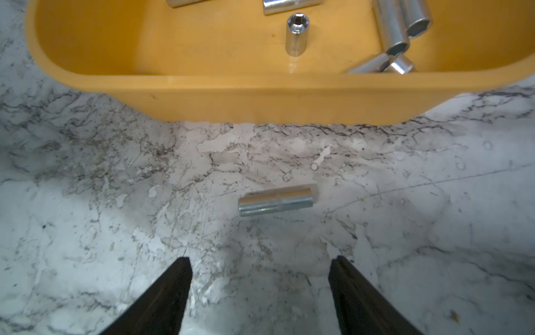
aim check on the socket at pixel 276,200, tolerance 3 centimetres yes
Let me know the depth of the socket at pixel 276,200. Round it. about 12 centimetres
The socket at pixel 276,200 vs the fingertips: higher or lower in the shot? higher
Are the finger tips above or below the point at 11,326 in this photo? above
